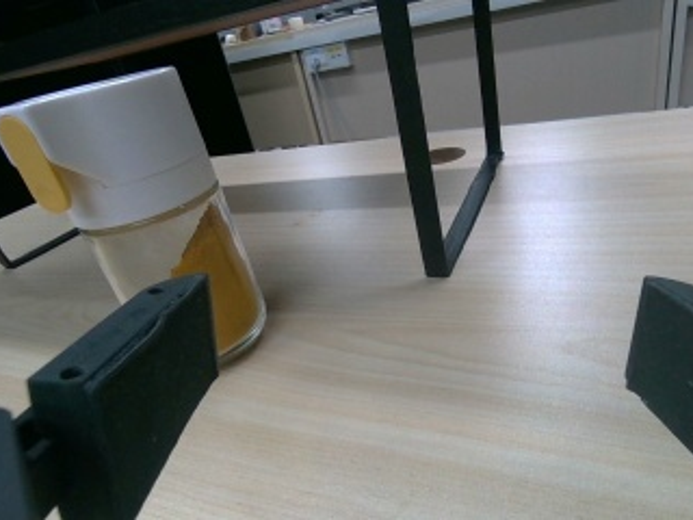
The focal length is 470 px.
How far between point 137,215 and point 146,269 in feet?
0.07

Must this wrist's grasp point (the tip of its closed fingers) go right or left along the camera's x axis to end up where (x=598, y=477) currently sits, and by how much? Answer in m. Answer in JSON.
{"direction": "right", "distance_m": 0.046}

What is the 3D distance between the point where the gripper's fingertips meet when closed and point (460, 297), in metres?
0.09

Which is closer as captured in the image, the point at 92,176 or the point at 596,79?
the point at 92,176

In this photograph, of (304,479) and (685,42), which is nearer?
(304,479)

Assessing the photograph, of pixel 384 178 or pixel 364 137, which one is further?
pixel 364 137

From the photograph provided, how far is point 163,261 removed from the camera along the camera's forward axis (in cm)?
16.1

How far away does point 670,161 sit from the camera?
0.27m

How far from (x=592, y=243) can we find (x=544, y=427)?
0.11 m

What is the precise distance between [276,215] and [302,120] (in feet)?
4.35

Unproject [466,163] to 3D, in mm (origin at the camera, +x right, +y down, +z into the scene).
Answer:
(90, -72, 349)

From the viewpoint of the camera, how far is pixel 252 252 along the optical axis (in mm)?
286

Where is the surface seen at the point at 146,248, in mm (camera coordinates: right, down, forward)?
(-65, -4, 157)

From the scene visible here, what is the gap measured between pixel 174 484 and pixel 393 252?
0.14 metres

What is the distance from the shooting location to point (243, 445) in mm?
150

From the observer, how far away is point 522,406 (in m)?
0.14

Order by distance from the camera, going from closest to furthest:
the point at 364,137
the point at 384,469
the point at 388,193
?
the point at 384,469 < the point at 388,193 < the point at 364,137

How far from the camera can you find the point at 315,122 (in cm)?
157.0

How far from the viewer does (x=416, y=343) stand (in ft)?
0.57

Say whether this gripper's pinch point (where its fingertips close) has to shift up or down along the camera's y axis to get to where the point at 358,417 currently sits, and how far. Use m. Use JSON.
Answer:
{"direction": "down", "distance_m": 0.043}

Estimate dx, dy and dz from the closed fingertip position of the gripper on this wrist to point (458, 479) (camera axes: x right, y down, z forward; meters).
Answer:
(0.013, 0.051, 0.010)

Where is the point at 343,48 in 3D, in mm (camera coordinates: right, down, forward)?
(-8, -632, 1410)

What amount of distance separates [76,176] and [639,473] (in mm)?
171

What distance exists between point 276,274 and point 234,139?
114.5 centimetres

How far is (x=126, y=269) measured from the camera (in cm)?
16.1

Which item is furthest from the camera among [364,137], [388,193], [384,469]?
[364,137]

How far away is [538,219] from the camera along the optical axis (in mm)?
240
